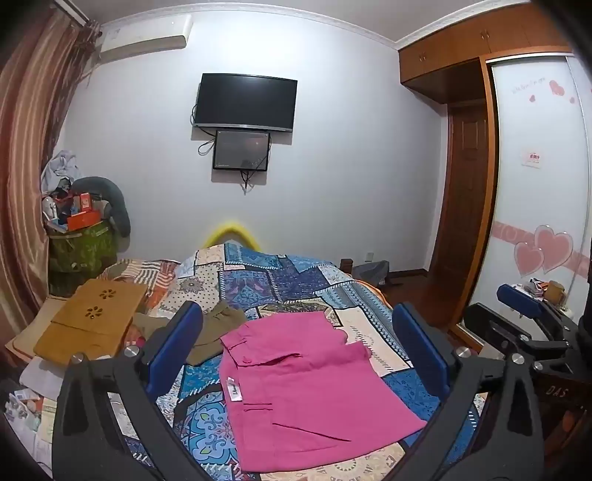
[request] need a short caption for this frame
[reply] Gripper over pink clothing on a bed
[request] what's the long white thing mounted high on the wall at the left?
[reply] An air conditioner
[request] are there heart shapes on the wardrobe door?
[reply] Yes, pink ones
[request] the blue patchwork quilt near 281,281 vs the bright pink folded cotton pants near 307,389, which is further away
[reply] The blue patchwork quilt.
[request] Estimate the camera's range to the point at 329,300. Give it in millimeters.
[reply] Roughly 760 millimetres.
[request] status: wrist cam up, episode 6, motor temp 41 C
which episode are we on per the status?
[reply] The status says episode 6.
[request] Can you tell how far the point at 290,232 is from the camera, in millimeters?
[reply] Roughly 1830 millimetres.
